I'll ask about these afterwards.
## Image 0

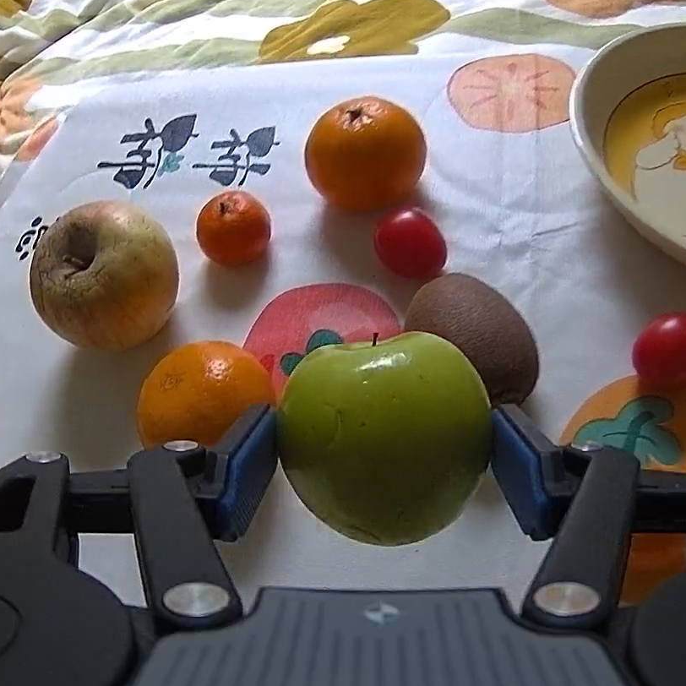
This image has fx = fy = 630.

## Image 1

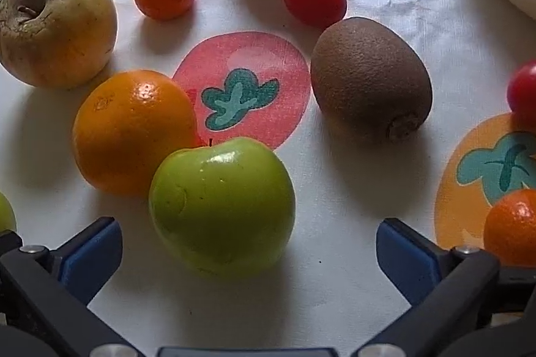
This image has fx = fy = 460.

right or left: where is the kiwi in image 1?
right
